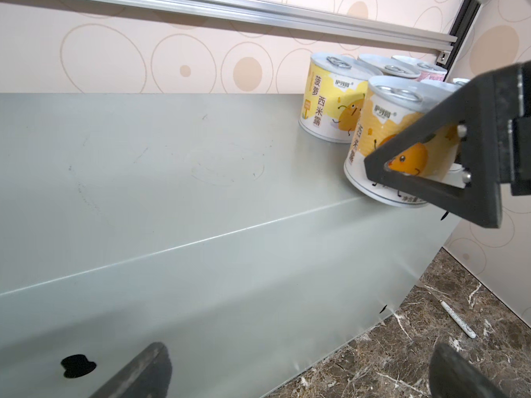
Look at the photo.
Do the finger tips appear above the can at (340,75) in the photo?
No
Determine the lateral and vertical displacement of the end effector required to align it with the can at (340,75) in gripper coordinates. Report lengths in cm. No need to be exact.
4 cm to the right, 8 cm up
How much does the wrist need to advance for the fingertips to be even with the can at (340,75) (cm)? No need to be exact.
Approximately 20 cm
